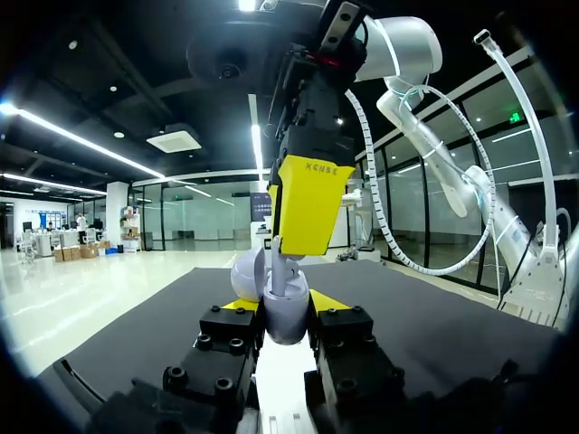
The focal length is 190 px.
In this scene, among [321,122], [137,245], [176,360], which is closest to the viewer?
[321,122]

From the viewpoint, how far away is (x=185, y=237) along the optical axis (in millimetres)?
4628

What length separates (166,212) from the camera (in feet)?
15.230

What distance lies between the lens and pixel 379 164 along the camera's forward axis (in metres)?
3.668

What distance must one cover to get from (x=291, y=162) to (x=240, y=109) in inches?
134.26

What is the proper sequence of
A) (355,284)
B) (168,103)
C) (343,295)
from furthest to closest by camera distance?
1. (168,103)
2. (355,284)
3. (343,295)

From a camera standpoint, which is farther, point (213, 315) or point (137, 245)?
point (137, 245)

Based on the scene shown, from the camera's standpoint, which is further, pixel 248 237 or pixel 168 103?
pixel 248 237

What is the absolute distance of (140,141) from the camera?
9.546 feet

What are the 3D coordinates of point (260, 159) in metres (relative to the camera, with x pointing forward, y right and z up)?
(4.566, -0.798, 1.513)

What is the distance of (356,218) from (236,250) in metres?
3.039

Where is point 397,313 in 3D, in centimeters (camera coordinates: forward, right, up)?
(26.5, 18.3, -16.2)

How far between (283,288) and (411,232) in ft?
11.137

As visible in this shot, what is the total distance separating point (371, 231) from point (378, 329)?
125.85 inches

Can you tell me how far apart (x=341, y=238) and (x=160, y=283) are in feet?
13.157

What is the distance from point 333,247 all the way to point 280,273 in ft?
15.456

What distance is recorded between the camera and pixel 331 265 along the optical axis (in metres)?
0.671

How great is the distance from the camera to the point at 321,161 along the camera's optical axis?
6.4 centimetres

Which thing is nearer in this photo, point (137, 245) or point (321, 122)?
point (321, 122)

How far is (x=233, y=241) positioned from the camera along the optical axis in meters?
4.729

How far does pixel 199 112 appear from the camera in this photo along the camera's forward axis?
2.632m

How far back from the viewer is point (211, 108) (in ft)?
8.465

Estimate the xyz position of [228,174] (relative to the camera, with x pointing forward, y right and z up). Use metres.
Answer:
(4.892, -1.730, 1.252)
